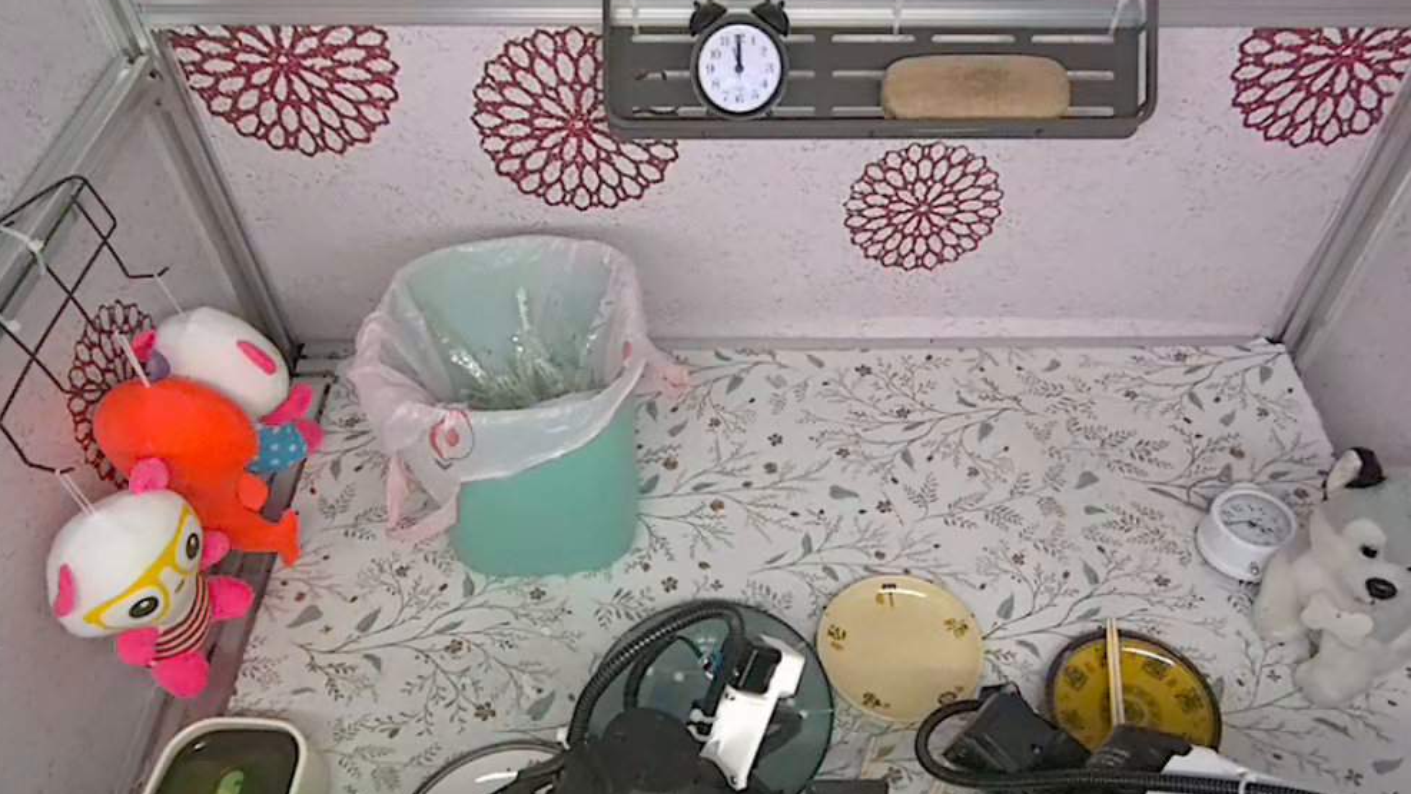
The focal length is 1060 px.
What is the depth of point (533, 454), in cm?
84.5
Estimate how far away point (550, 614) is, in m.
1.014
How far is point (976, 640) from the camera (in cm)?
98.0
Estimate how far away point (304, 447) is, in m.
1.081
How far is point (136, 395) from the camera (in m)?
0.895
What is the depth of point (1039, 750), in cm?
68.9
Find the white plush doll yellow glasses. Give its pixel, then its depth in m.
(135, 568), 0.805 m
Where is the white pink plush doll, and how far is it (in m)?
(289, 429), 1.064 m
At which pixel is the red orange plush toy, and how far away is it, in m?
(168, 419), 0.908 m
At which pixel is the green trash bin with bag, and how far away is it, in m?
(498, 394), 1.015 m
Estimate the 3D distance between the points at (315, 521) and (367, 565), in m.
0.091
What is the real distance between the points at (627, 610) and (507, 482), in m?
0.223
